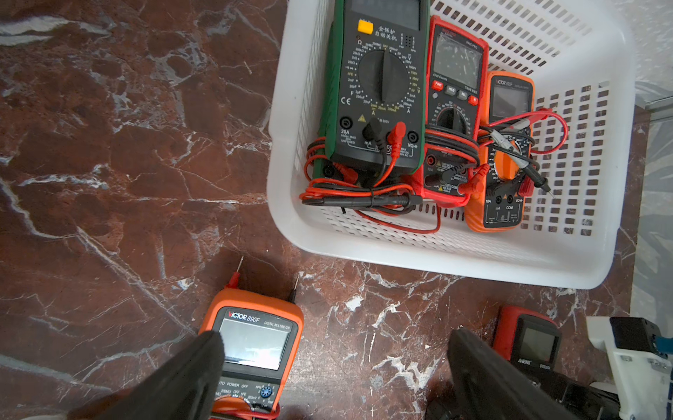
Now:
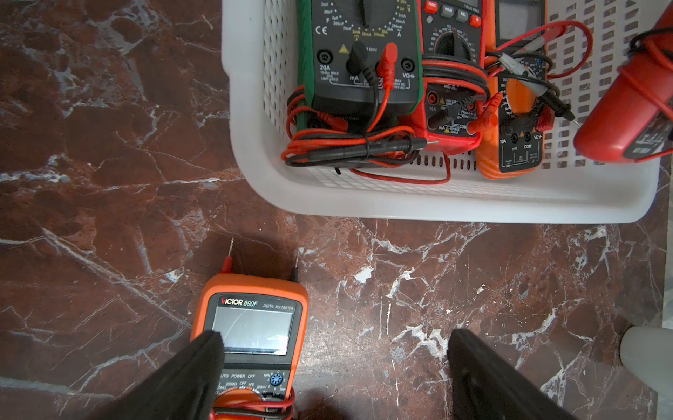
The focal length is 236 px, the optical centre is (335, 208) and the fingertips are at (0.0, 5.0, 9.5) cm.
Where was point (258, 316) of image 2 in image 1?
[257, 331]
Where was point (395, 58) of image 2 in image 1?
[403, 134]
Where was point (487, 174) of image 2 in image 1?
[473, 227]
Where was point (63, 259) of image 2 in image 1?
[90, 256]
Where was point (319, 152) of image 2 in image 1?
[332, 199]
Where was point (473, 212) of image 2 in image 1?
[454, 266]
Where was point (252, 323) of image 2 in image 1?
[252, 337]
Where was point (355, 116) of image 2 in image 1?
[364, 169]
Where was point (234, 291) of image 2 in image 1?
[240, 306]
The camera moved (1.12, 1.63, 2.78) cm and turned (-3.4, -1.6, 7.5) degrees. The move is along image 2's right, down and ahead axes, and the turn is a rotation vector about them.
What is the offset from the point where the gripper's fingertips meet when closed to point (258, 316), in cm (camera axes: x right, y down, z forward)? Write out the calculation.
Same point in image 1: (257, 331)
Lens distortion: small
Without the rotation = (257, 331) rotated by (3.4, 1.6, -7.5) degrees = (282, 321)
Disparity in x = 282 − 258 = 24 px
Pixels from centre = 282 − 335 = -53 px
Depth = (focal length × move right − pixels from centre × move ahead) / disparity = (236 × 1.12 − (-53) × 2.78) / 24 = (264.32 − (-147.34)) / 24 = 411.66 / 24 = 17.2 cm
Right of the camera ≈ -5.6 cm
Down from the camera ≈ 7.3 cm
From the fingertips = (right, down, depth) − fingertips = (-5.6, 7.3, 17.2) − (0.0, 5.0, 9.5) = (-5.6, 2.3, 7.7) cm
Would the fingertips close on that exact spot? no
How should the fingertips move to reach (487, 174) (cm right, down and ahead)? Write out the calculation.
Same point in image 1: (473, 227)
Lens distortion: small, but non-square pixels can throw off triangulation
Estimated depth ≈ 25.5 cm
Right of the camera ≈ 16.5 cm
Down from the camera ≈ -3.5 cm
From the fingertips = (right, down, depth) − fingertips = (16.5, -3.5, 25.5) − (0.0, 5.0, 9.5) = (16.5, -8.5, 16.0) cm
Would the fingertips close on that exact spot? no
